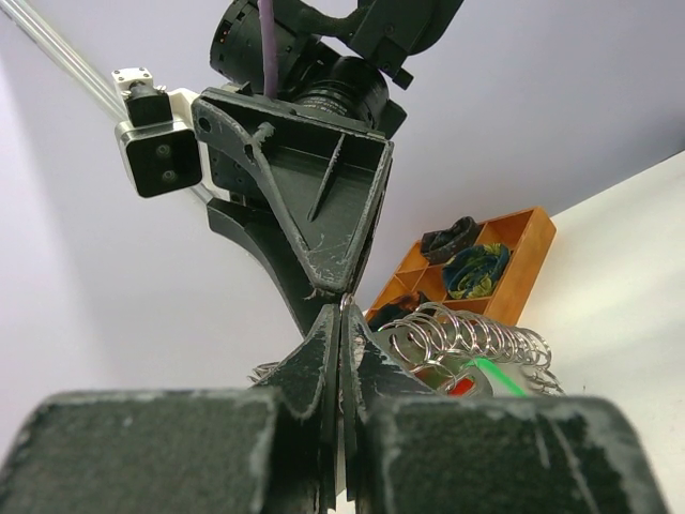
> Which of the spot at (560, 40) and the spot at (412, 51) is at the greater distance from the camera?
the spot at (560, 40)
> how far away is the spot at (195, 154) from the camera in this shot
about 25.7 cm
> how far away is the spot at (579, 114) from the camera in this shot
about 59.7 cm
> What's the straight distance from the spot at (412, 51) over to the spot at (455, 40)?
about 39.5 cm
> Of the spot at (455, 40) and the spot at (593, 268), is the latter farther from the camera? (yes/no)
no
> Estimate how far from the lens the spot at (401, 231) is.
about 79.0 cm
